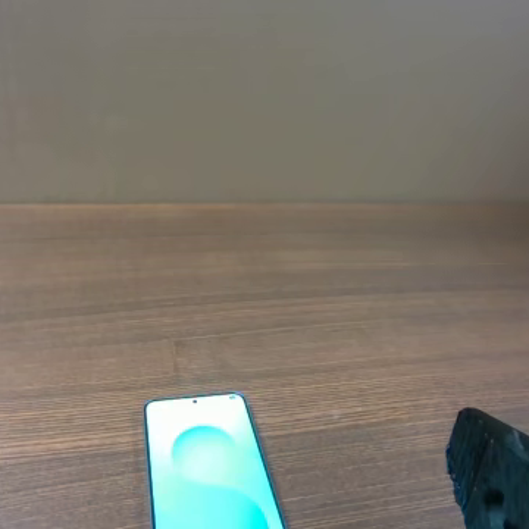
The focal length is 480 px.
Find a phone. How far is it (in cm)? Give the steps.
Pixel: (209, 475)
Endpoints: (149, 469), (264, 460)
Span in the image = √((264 − 149)² + (469 − 460)²) = 115 px
True span ≈ 6.8 cm
Depth = focal length × true span / span in the image = 480 × 6.8 / 115 = 28.4 cm
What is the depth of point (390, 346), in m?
0.406
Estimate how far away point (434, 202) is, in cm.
71.6
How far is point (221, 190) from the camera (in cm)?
63.8
